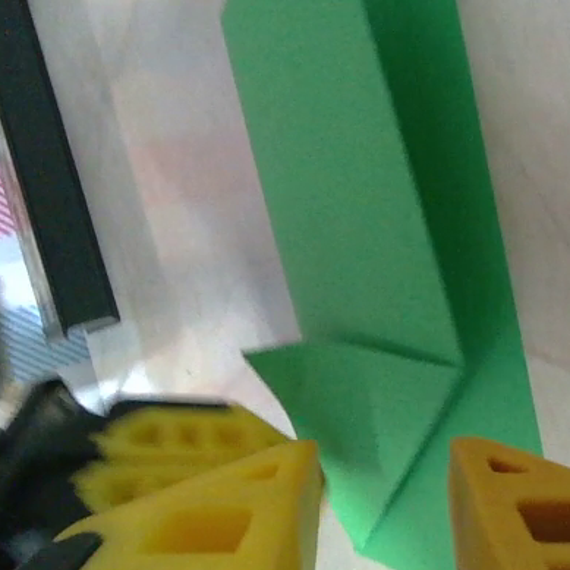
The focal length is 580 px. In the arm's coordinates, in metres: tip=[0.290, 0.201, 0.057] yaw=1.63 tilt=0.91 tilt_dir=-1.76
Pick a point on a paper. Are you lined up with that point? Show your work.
Paper: at (348, 60)
Spot straight below the gripper: (557, 381)
Error right in the image ≈ -0.049 m
Error up in the image ≈ 0.067 m
Image right, in the arm's axes = (cos(yaw), sin(yaw)) = (cos(1.63), sin(1.63)) = (-0.059, 0.998)
Image up, in the arm's axes = (-sin(yaw), cos(yaw)) = (-0.998, -0.059)
Move = error right × image right + error up × image up = -0.049 × (-0.059, 0.998) + 0.067 × (-0.998, -0.059) = (-0.064, -0.053) m
Target = tip + move = (0.290, 0.201) + (-0.064, -0.053) = (0.226, 0.148) m
Distance to move = √((-0.064)² + (-0.053)²) = 0.083 m
Lined up (within 0.02 m)? 0.083 ≥ 0.02, so no
